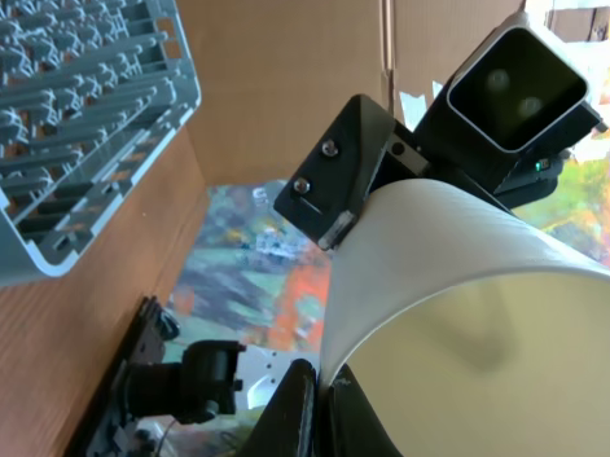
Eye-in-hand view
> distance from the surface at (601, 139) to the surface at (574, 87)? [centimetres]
about 94.0cm
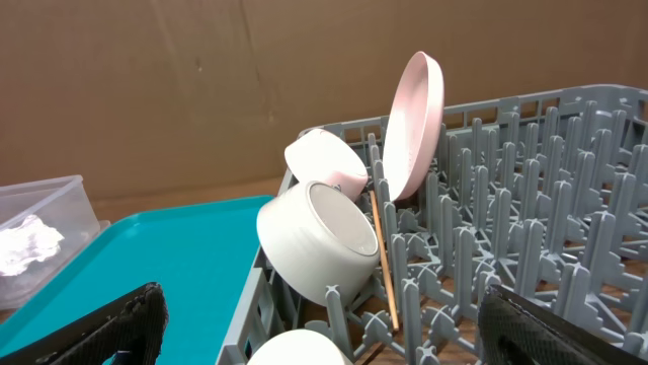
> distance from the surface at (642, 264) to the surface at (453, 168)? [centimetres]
about 22.6cm
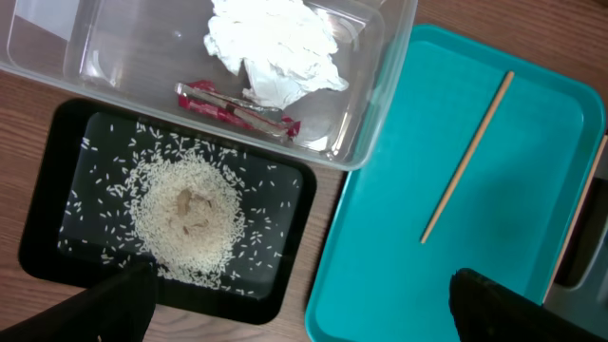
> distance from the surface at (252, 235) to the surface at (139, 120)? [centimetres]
about 18.1cm
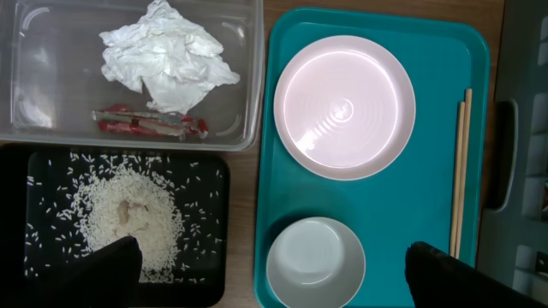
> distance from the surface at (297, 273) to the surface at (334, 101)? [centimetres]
about 23.7cm
